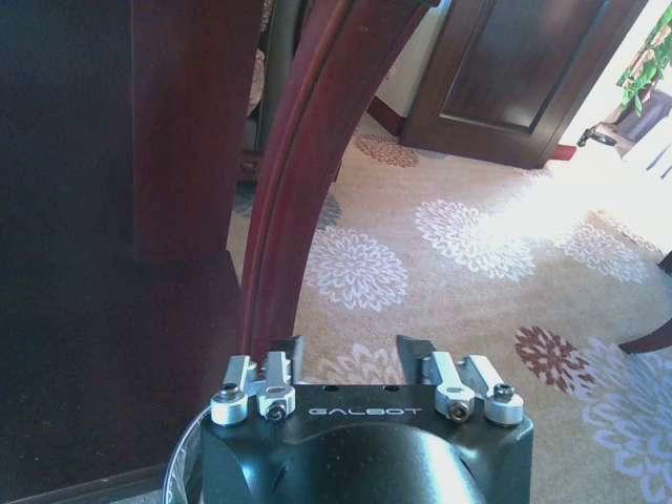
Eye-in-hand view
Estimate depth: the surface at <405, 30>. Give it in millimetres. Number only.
293
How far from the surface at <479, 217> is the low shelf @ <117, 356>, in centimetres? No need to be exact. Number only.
131
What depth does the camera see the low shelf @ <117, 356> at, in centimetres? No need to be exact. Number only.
64
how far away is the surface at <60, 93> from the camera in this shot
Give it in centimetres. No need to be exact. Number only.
59
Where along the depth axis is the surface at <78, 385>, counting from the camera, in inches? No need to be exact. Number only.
23
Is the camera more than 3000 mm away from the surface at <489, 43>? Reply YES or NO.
NO
